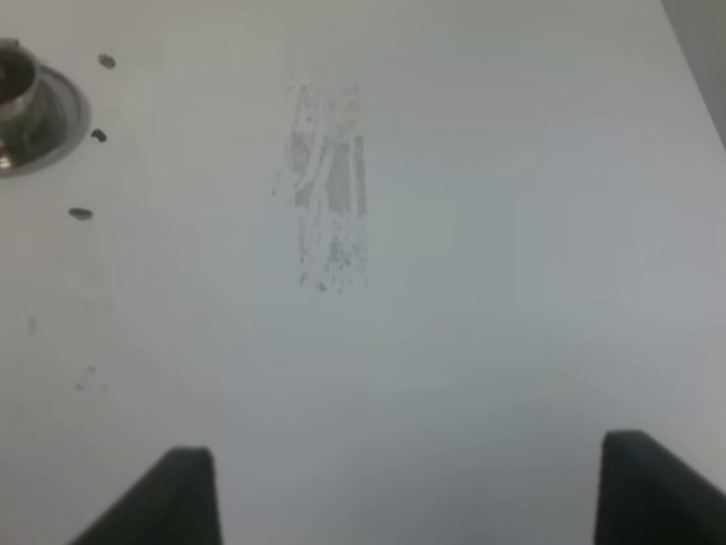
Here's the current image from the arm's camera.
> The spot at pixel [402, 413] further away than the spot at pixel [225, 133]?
no
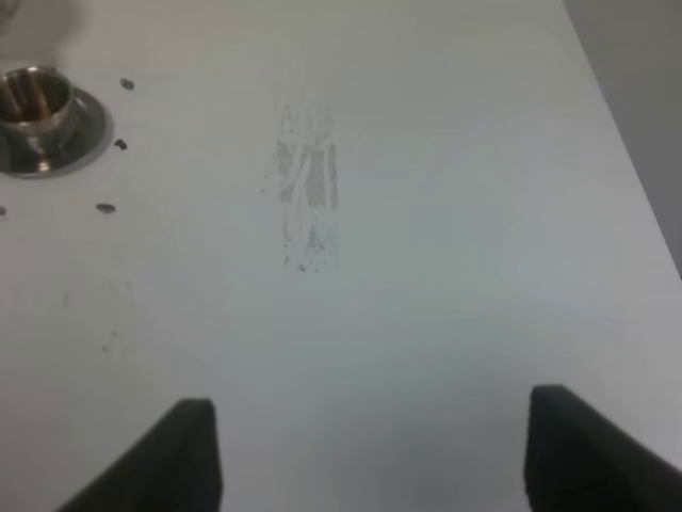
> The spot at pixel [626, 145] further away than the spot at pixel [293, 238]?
yes
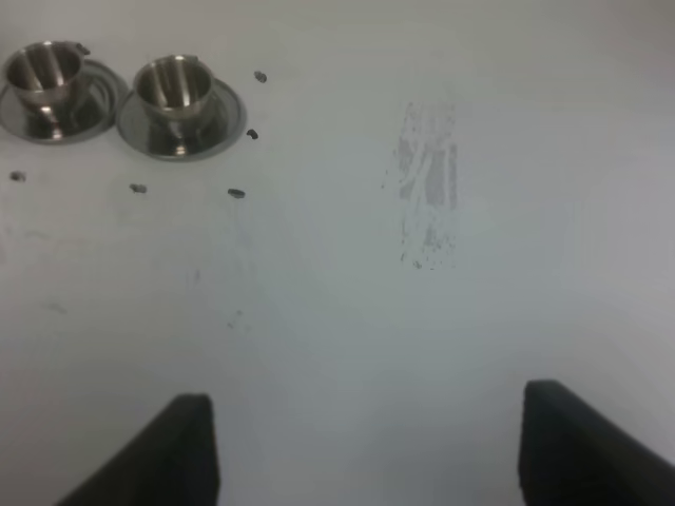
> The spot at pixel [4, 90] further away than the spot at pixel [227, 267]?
yes
